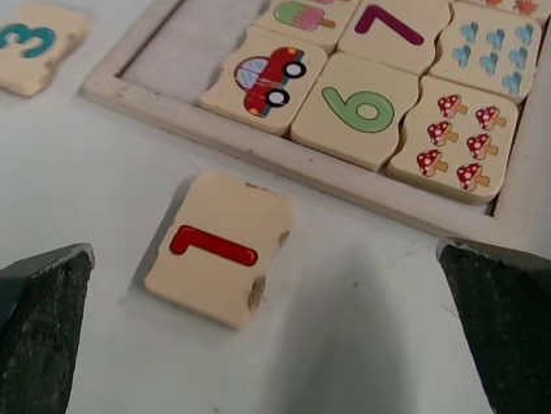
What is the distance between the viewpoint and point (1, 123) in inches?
5.66

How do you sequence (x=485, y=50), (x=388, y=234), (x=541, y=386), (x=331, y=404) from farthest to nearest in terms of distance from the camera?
(x=485, y=50)
(x=388, y=234)
(x=331, y=404)
(x=541, y=386)

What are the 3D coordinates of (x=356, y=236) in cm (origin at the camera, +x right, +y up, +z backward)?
(2.0, -0.7, -13.1)

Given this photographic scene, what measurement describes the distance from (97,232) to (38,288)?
0.056 meters

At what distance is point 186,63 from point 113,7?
0.041 m

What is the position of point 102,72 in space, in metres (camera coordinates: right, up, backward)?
(-0.053, 0.041, -0.152)

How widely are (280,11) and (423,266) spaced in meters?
0.093

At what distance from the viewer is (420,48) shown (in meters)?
0.160

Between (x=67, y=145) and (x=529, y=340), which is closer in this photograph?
(x=529, y=340)

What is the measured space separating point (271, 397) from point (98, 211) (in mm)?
64

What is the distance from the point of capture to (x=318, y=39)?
160 millimetres

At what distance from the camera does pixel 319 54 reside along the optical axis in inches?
6.16

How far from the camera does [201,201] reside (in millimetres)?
129

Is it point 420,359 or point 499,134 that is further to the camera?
point 499,134

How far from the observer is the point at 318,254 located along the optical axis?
0.128 m

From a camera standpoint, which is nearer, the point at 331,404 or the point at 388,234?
the point at 331,404

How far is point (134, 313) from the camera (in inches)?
4.60

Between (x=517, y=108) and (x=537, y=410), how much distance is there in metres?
0.103

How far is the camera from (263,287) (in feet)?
0.398

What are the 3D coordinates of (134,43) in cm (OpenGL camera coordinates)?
(-4.5, 5.2, -15.9)

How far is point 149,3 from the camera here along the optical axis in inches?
6.78

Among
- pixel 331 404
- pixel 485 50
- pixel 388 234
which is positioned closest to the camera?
pixel 331 404

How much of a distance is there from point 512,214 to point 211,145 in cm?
8.0
